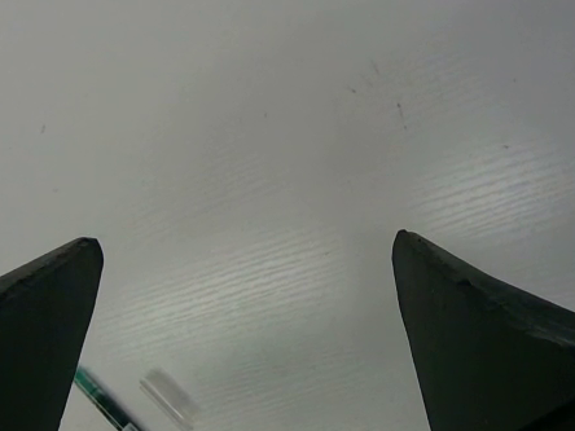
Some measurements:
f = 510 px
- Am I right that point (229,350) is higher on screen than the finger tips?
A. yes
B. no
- B. no
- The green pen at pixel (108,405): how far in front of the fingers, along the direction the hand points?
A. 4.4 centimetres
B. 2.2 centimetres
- B. 2.2 centimetres
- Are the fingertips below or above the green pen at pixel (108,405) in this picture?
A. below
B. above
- B. above
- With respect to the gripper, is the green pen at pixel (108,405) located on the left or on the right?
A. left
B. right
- A. left
